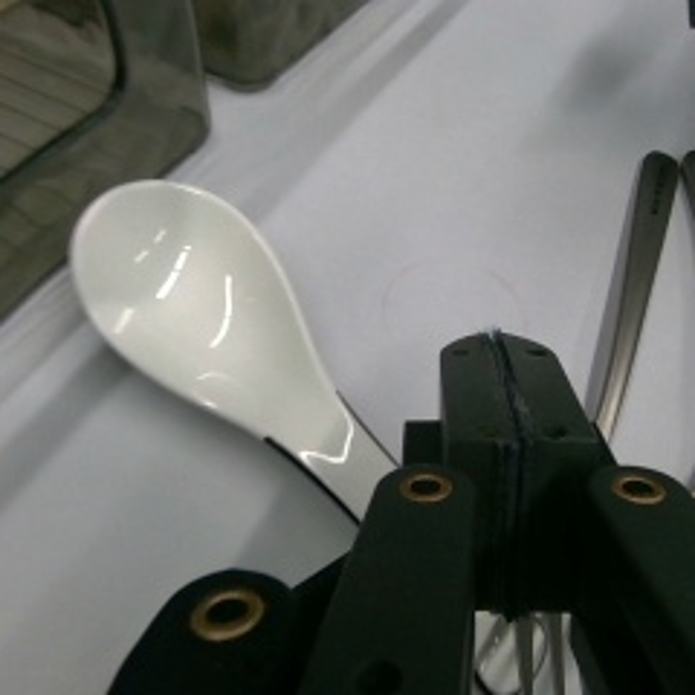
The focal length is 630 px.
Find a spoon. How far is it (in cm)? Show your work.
Pixel: (186, 299)
Opposite edges: (196, 402), (284, 275)
Size in the image = sqrt((284 - 196)^2 + (402 - 275)^2) = 155 px
Real size: about 3.8 cm
Depth = focal length * real size / size in the image = 630 * 3.8 / 155 = 15.4 cm
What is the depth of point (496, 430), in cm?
7.7
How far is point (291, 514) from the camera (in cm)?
13.4
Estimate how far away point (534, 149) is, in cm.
21.6
